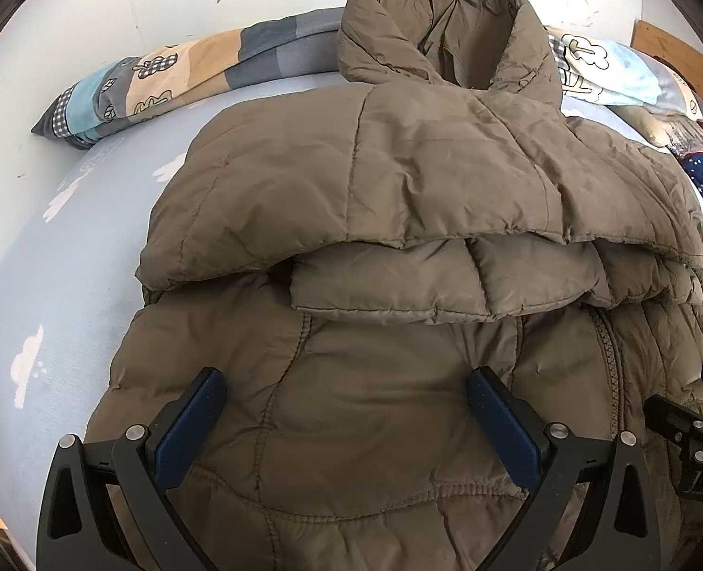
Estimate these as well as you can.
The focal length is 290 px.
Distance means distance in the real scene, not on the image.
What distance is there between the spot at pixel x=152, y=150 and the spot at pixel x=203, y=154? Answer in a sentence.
The direct distance between the spot at pixel x=152, y=150 and the spot at pixel x=203, y=154 works out to 0.315 meters.
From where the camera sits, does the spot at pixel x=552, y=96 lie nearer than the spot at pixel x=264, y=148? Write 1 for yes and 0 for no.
0
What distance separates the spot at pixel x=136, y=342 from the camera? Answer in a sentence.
Seen from the camera, the spot at pixel x=136, y=342 lies at a depth of 0.106 meters.
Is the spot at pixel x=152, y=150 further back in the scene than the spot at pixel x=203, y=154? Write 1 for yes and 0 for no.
1
